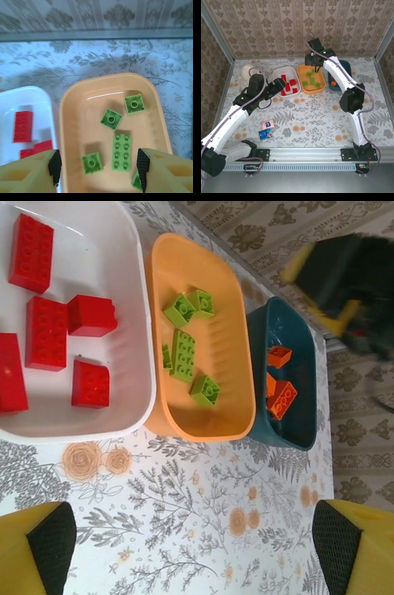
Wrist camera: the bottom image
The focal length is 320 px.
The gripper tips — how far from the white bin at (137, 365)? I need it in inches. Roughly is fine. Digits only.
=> 10
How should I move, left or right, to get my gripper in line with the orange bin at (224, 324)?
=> right
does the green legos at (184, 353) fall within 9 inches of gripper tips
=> No.
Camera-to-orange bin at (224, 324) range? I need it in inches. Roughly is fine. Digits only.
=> 18
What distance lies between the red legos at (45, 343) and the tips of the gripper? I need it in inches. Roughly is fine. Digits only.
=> 10
